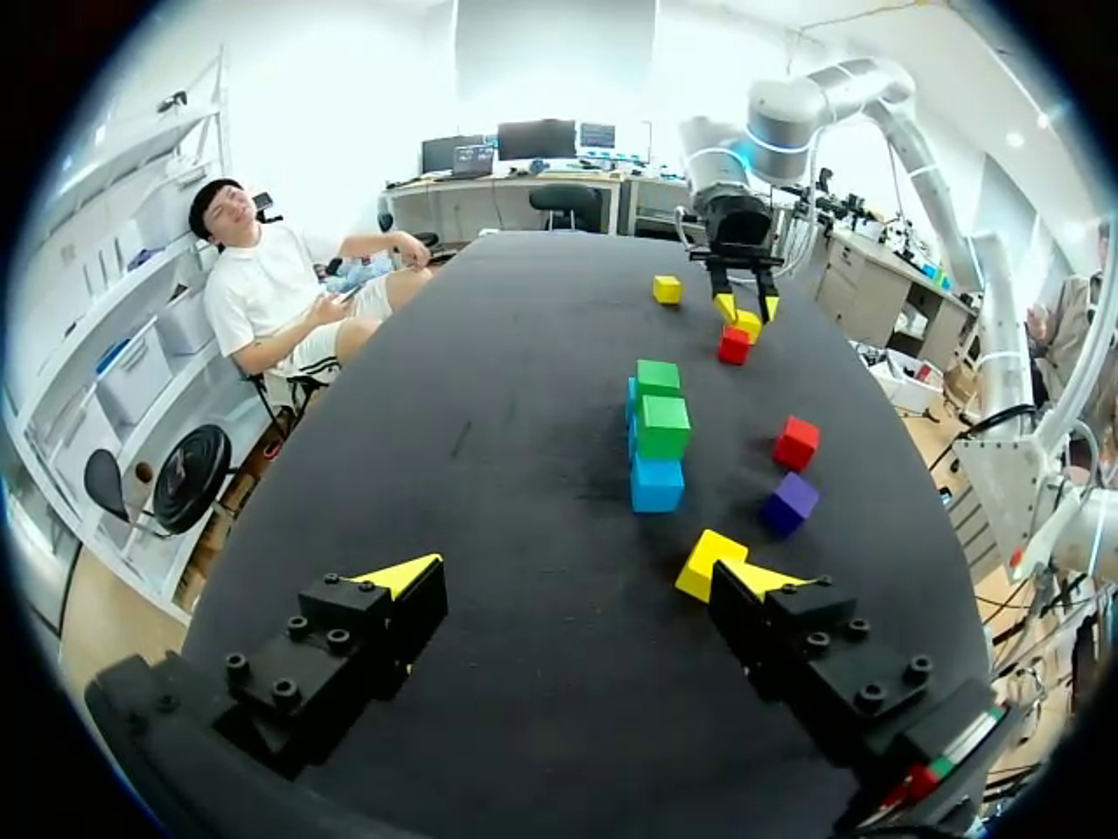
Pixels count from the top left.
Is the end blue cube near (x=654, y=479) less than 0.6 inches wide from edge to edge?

nope

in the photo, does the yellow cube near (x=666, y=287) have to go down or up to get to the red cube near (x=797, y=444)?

down

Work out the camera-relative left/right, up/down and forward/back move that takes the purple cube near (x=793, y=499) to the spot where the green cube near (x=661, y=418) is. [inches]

left 3.8 inches / up 2.2 inches / forward 0.4 inches

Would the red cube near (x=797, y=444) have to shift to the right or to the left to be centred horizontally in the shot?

left

